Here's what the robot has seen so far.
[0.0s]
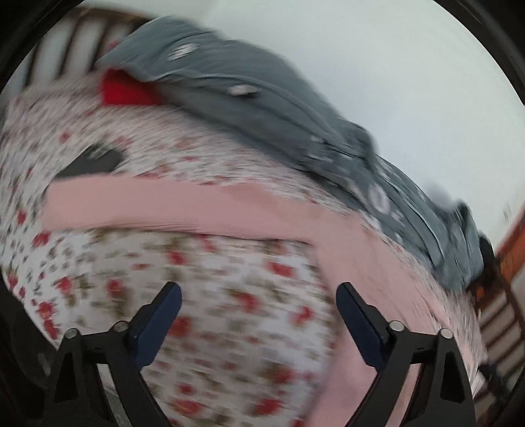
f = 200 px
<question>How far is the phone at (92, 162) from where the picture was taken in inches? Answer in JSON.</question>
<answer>{"answer_in": 7.9}</answer>
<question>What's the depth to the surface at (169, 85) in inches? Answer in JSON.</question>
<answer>{"answer_in": 17.3}</answer>
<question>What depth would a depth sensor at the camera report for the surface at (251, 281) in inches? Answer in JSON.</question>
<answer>{"answer_in": 7.8}</answer>
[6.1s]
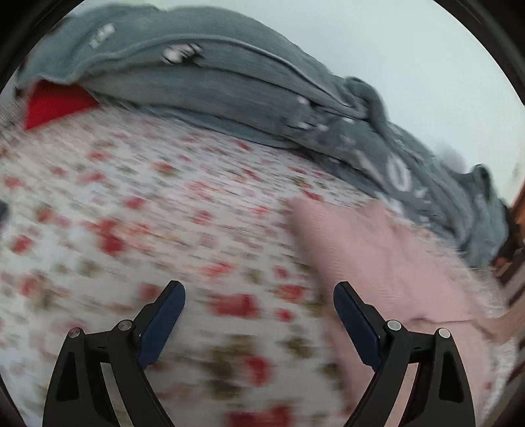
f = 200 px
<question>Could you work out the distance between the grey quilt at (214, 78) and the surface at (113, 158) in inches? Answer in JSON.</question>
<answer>{"answer_in": 8.6}</answer>
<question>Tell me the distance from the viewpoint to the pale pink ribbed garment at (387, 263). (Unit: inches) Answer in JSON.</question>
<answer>{"answer_in": 8.1}</answer>
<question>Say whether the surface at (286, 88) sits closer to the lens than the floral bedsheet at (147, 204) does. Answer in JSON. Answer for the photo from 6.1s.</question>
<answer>{"answer": false}</answer>
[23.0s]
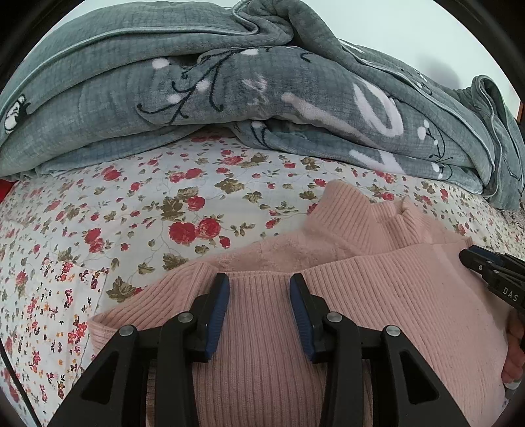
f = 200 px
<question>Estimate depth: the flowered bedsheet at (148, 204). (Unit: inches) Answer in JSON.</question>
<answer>{"answer_in": 6.6}</answer>
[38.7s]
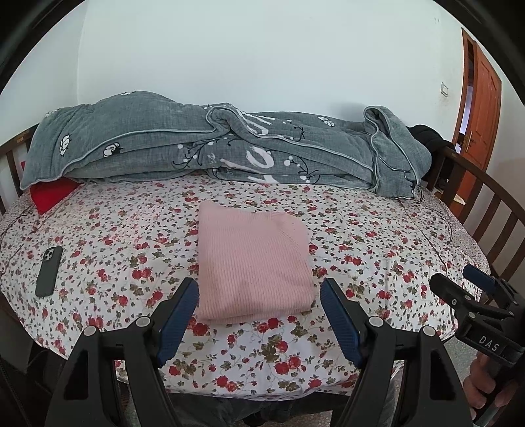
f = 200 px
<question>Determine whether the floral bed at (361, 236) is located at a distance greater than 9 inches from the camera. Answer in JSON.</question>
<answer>{"answer": true}</answer>
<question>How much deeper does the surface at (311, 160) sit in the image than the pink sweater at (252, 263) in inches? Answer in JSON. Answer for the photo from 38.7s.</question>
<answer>{"answer_in": 13.2}</answer>
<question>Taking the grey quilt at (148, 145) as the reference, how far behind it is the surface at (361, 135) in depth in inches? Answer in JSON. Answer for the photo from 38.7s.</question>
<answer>{"answer_in": 7.8}</answer>
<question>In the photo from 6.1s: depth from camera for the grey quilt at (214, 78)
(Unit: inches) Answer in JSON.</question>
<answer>{"answer_in": 10.8}</answer>
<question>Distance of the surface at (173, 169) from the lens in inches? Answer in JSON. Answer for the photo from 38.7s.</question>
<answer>{"answer_in": 24.3}</answer>
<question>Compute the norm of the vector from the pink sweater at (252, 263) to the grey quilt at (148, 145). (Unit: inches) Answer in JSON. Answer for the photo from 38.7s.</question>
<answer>{"answer_in": 20.3}</answer>
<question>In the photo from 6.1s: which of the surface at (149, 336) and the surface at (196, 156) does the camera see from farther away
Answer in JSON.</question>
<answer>{"answer": "surface at (196, 156)"}</answer>
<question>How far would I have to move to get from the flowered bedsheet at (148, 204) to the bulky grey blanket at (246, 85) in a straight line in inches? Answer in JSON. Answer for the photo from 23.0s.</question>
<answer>{"answer_in": 5.9}</answer>
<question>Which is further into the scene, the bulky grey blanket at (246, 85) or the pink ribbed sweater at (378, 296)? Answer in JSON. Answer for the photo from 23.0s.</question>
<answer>{"answer": "bulky grey blanket"}</answer>
